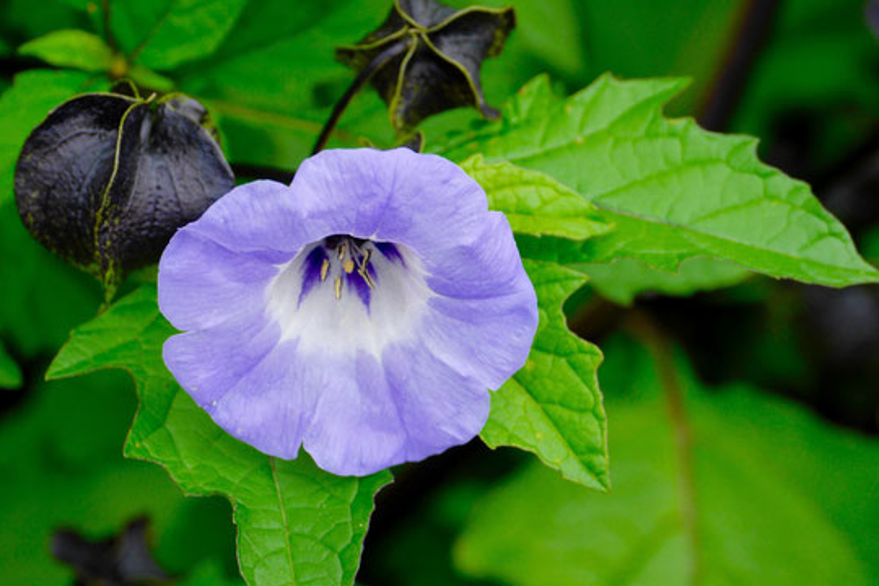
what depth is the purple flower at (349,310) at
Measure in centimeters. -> 16.8
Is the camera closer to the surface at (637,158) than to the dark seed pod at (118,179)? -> No.
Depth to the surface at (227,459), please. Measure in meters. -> 0.163
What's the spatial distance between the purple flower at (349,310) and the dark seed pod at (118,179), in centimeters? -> 3.2
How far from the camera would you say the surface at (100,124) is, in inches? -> 6.1
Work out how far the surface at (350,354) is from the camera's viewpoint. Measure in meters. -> 0.164
